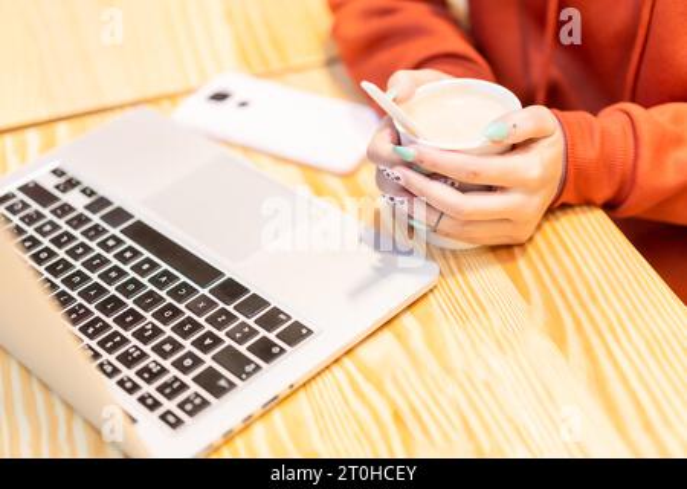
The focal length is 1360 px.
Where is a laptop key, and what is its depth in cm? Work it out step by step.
Position in the image: (173, 254)
Endpoints: (127, 226), (216, 280)
Size in the image = √((216 - 127)² + (280 - 226)²) = 104 px
Physical size ≈ 7.6 cm
Distance from the camera = focal length · physical size / size in the image = 1360 · 7.6 / 104 = 99.4 cm
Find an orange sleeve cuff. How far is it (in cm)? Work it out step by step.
Position in the image: (596, 158)
Endpoints: (594, 116), (596, 204)
Size in the image = √((596 - 594)² + (204 - 116)²) = 88 px
Physical size ≈ 6.6 cm
Distance from the camera = focal length · physical size / size in the image = 1360 · 6.6 / 88 = 102.0 cm
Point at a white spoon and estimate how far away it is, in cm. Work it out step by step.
Position in the image: (391, 107)
Endpoints: (361, 81), (423, 138)
Size in the image = √((423 - 361)² + (138 - 81)²) = 84 px
Physical size ≈ 5.9 cm
Distance from the camera = focal length · physical size / size in the image = 1360 · 5.9 / 84 = 95.5 cm
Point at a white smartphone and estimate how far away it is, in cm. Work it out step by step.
Position in the image: (281, 121)
Endpoints: (183, 101), (368, 141)
Size in the image = √((368 - 183)² + (141 - 101)²) = 189 px
Physical size ≈ 15.8 cm
Distance from the camera = focal length · physical size / size in the image = 1360 · 15.8 / 189 = 113.7 cm
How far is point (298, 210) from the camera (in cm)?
104.2
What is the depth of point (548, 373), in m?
0.93
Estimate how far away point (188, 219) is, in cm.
103.8
